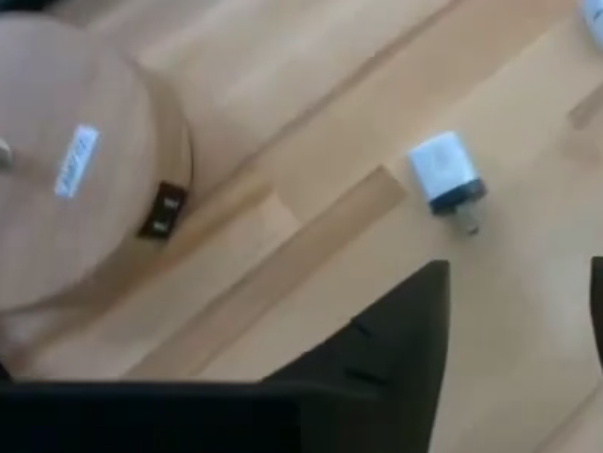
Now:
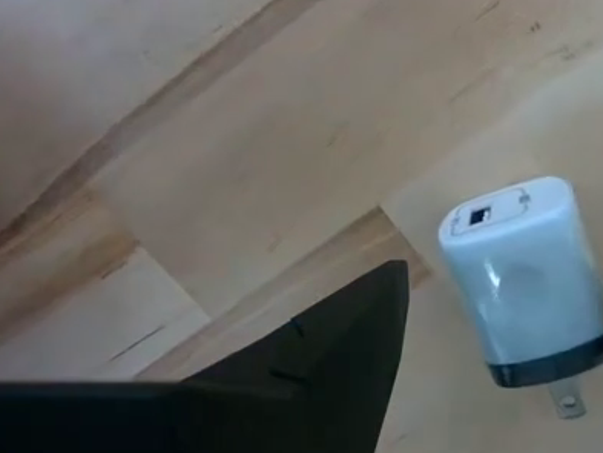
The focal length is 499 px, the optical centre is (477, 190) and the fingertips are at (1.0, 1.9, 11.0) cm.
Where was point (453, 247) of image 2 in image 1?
[411, 152]
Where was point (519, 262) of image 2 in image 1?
[438, 152]
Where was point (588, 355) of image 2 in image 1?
[470, 191]
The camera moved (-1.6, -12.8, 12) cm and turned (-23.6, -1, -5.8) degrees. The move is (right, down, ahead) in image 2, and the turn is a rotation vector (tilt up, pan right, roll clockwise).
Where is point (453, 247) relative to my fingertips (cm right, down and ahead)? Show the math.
Match in image 1: (411, 152)
Lens distortion: small
Corrected for the turn = (411, 152) rotated by (23.6, 1, 5.8) degrees = (428, -81)
Shift in y = -81 - 247 = -328 px
Pixels from centre = -81 - 190 = -271 px
Depth = (focal length * move down - pixels from centre * move ahead) / shift = (499 * (-12.8) - (-271) * 12) / (-328) = (-6387.2 - (-3252)) / (-328) = -3135.2 / (-328) = 9.6 cm
Right of the camera = (x - centre x) * depth / focal length = (453 - 477) * 9.6 / 499 = -0.5 cm
Down from the camera = (y - centre y) * depth / focal length = (247 - 190) * 9.6 / 499 = 1.1 cm
Offset = (right, down, depth) - fingertips = (-0.5, 1.1, 9.6) - (1.0, 1.9, 11.0) = (-1.5, -0.8, -1.4) cm
Would the fingertips close on that exact spot? maybe
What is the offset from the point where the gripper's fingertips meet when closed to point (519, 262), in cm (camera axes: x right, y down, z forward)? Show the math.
Match in image 1: (438, 152)
Lens distortion: small
Corrected for the turn = (438, 152) rotated by (23.6, 1, 5.8) degrees = (458, -78)
Shift in y = -78 - 262 = -340 px
Pixels from centre = -78 - 190 = -268 px
Depth = (focal length * move down - pixels from centre * move ahead) / shift = (499 * (-12.8) - (-268) * 12) / (-340) = (-6387.2 - (-3216)) / (-340) = -3171.2 / (-340) = 9.3 cm
Right of the camera = (x - centre x) * depth / focal length = (519 - 477) * 9.3 / 499 = 0.8 cm
Down from the camera = (y - centre y) * depth / focal length = (262 - 190) * 9.3 / 499 = 1.3 cm
Offset = (right, down, depth) - fingertips = (0.8, 1.3, 9.3) - (1.0, 1.9, 11.0) = (-0.2, -0.6, -1.7) cm
Would the fingertips close on that exact spot? maybe
